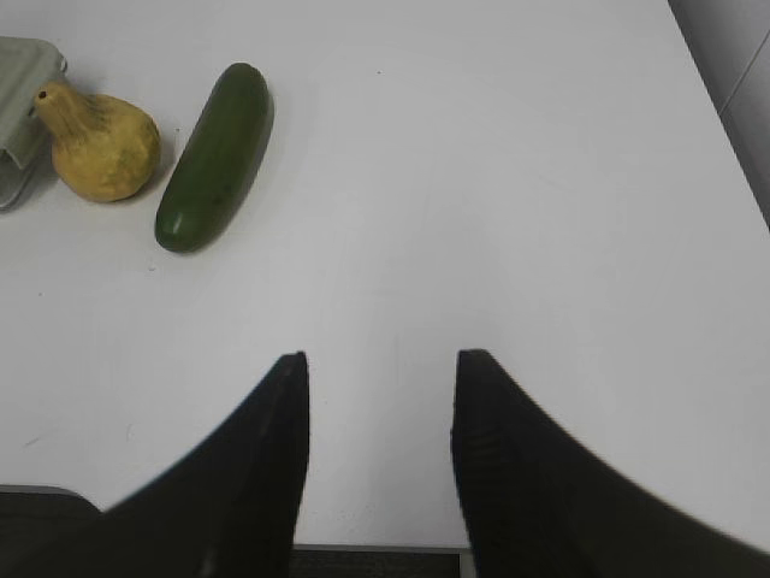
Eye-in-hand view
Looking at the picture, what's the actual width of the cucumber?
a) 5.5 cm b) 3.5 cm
a) 5.5 cm
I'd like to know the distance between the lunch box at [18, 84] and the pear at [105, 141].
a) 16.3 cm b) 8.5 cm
b) 8.5 cm
